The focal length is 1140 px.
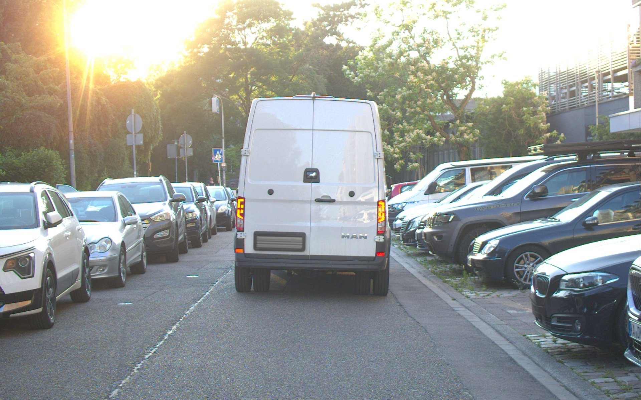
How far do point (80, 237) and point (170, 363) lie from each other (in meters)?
4.41

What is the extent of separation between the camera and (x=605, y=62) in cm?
7175

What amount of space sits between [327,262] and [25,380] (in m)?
5.75

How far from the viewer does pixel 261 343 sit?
34.8 ft

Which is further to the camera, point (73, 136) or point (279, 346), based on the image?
point (73, 136)

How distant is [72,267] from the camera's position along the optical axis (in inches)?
507

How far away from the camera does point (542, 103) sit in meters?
73.7

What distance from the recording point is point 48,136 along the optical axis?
41.4 metres

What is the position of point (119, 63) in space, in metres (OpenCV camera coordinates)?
(-11.33, -7.51, 65.28)

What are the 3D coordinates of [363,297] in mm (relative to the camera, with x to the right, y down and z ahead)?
(595, 1333, 15078)

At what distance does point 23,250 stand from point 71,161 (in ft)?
83.2

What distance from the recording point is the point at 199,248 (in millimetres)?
26257

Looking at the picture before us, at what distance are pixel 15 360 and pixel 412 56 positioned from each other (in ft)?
168

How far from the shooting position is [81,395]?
813 cm

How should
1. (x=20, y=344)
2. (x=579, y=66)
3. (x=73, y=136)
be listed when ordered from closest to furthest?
1. (x=20, y=344)
2. (x=73, y=136)
3. (x=579, y=66)

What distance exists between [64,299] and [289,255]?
2933mm

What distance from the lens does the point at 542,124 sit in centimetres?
6412

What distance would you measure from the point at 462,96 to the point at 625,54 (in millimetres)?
10191

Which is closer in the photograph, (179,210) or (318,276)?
(318,276)

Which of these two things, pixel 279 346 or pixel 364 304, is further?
pixel 364 304

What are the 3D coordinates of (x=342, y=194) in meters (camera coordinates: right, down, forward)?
(0.29, -0.02, 14.02)

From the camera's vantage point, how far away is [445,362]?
966 centimetres

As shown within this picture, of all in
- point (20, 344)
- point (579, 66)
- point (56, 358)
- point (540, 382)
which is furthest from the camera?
point (579, 66)
